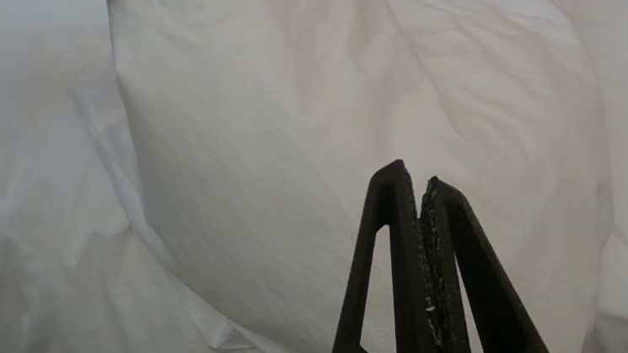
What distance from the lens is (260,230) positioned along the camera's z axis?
32.0cm

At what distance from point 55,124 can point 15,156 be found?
1.71 inches

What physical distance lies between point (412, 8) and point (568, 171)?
0.21m

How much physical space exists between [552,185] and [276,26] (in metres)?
0.20

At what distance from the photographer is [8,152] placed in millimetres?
521

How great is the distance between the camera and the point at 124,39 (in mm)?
344

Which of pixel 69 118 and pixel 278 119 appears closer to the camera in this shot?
pixel 278 119

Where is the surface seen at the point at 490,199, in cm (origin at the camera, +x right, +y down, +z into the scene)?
(10.4, 1.3, 31.0)

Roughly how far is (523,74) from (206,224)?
0.25 metres

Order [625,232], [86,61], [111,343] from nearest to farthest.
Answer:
[625,232]
[111,343]
[86,61]

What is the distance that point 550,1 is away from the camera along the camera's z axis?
516 millimetres

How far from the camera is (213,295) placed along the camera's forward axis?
364mm

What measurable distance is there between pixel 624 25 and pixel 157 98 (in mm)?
618

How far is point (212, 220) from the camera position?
33.6cm

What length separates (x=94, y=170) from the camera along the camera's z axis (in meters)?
0.49

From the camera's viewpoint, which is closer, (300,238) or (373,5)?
(300,238)

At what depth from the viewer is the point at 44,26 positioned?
67.4 centimetres

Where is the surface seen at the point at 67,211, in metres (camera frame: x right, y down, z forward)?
(-0.205, 0.030, 0.480)

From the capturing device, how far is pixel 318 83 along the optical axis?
32.6cm

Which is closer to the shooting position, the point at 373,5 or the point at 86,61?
the point at 373,5

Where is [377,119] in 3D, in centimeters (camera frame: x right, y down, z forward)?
(3.8, -3.4, 32.4)

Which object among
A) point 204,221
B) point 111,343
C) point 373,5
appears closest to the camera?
point 204,221

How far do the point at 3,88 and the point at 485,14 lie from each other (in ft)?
1.54
